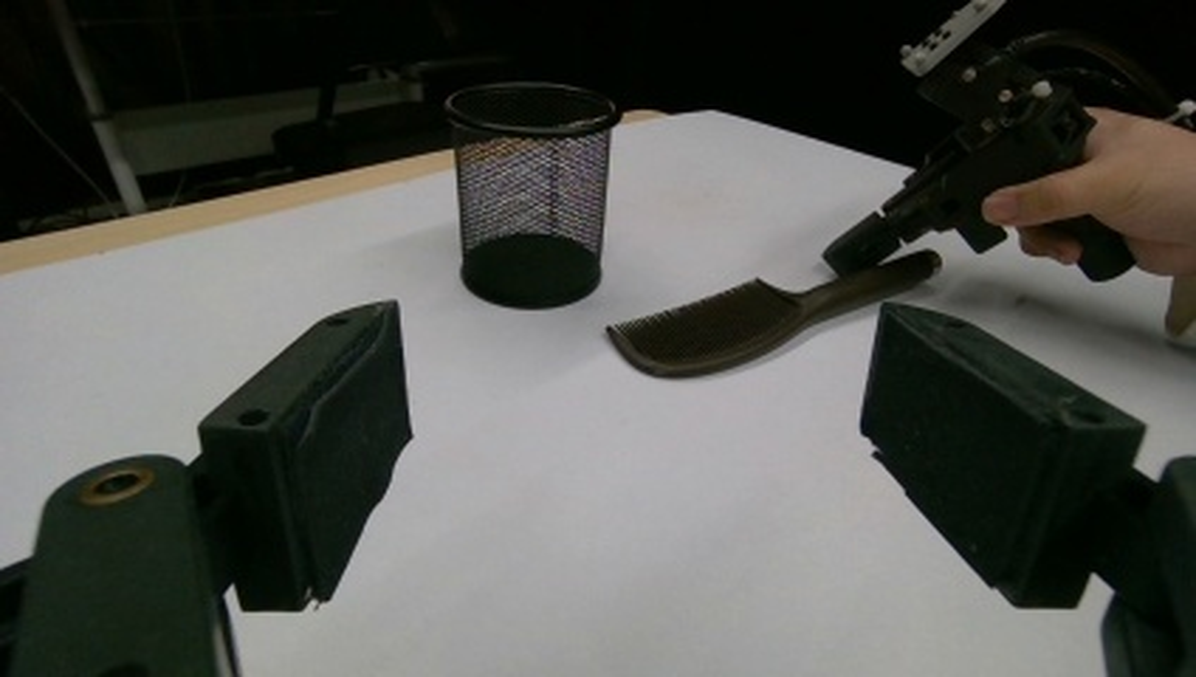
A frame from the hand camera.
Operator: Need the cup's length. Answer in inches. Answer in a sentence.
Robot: Measured along its longest side, the cup is about 5 in.
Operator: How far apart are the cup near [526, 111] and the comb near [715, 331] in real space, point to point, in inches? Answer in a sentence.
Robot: The cup near [526, 111] and the comb near [715, 331] sit about 6 in from each other.
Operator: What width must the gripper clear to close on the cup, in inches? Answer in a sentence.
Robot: For the cup, the width is 3 in.
